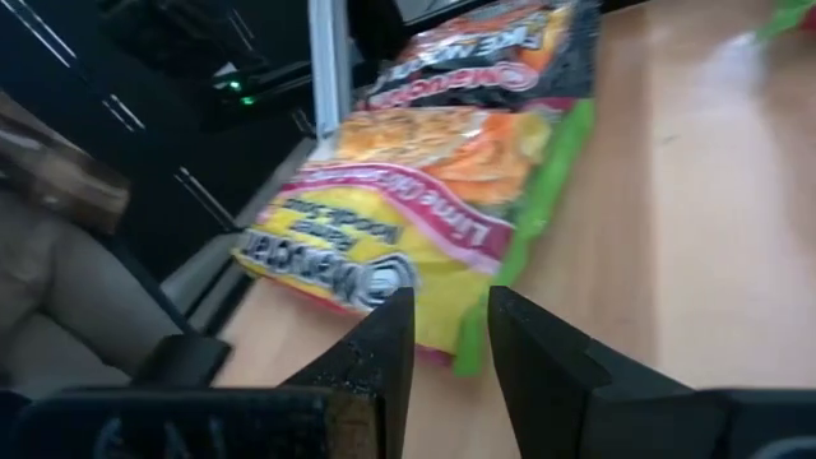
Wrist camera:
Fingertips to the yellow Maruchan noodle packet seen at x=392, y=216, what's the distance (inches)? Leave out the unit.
1.9
